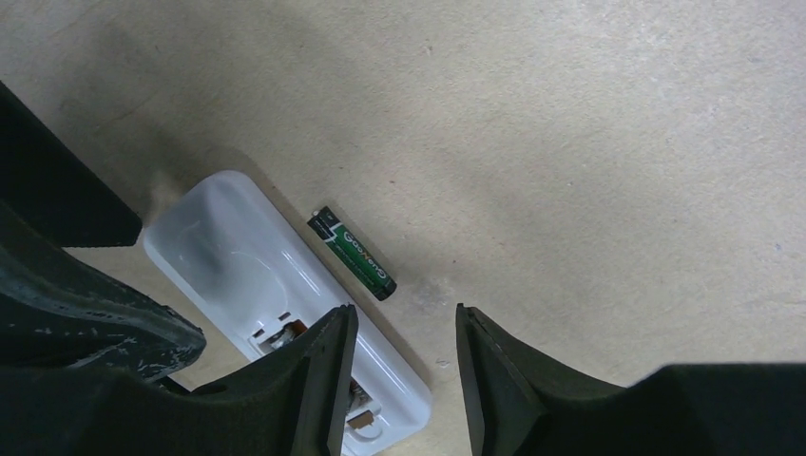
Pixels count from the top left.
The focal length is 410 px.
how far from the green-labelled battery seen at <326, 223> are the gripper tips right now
1.7in
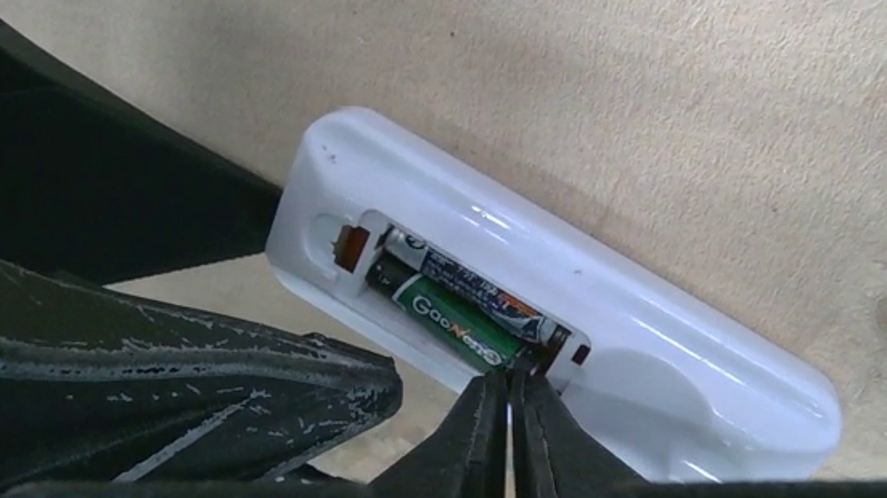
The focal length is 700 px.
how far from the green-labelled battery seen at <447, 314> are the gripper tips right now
0.8in
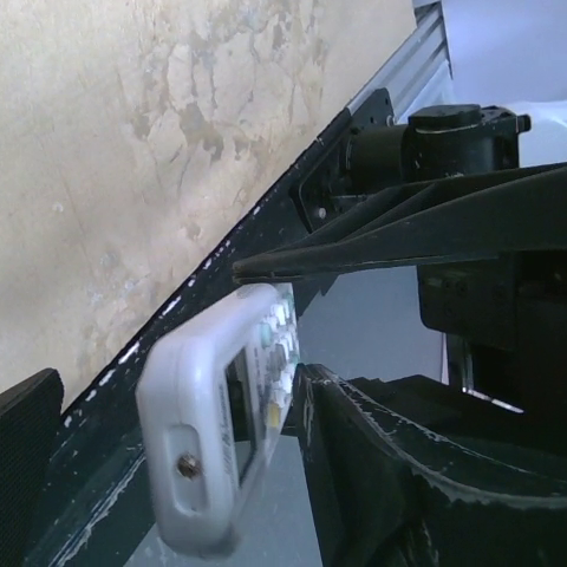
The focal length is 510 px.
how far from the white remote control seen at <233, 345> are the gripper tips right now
1.4in
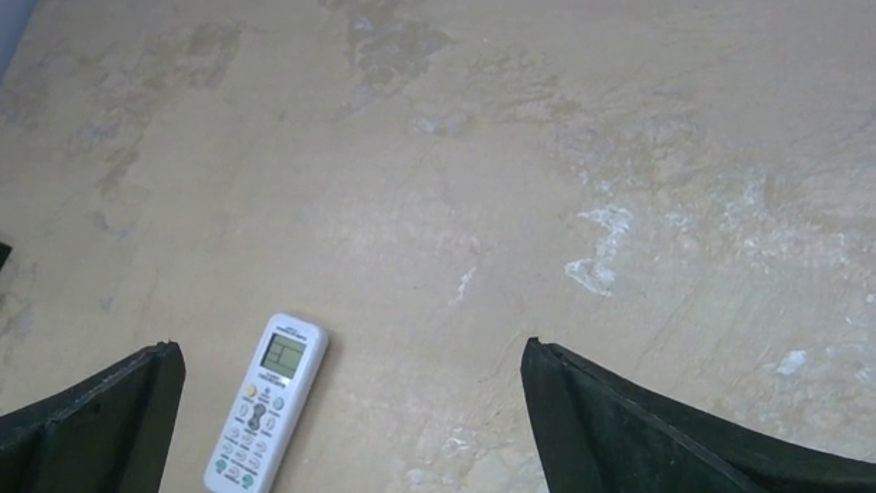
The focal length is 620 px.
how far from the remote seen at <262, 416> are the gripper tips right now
11.9in
